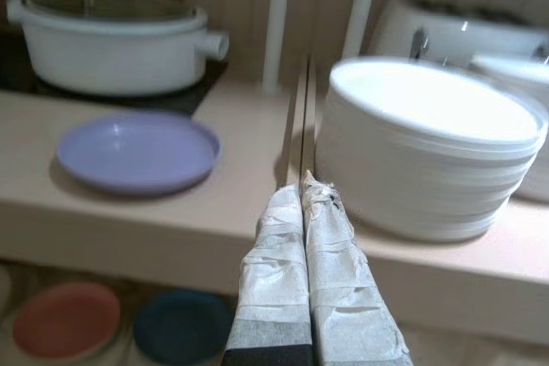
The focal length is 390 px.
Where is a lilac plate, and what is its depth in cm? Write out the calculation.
Location: (146, 152)
Edge pixels: (56, 153), (219, 153)
Span in the image = 219 - 56 = 163 px
True span ~ 18.9 cm
Distance = focal length * true span / span in the image = 390 * 18.9 / 163 = 45.2 cm
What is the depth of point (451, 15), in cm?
67.4
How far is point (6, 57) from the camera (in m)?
0.712
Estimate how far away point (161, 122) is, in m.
0.552
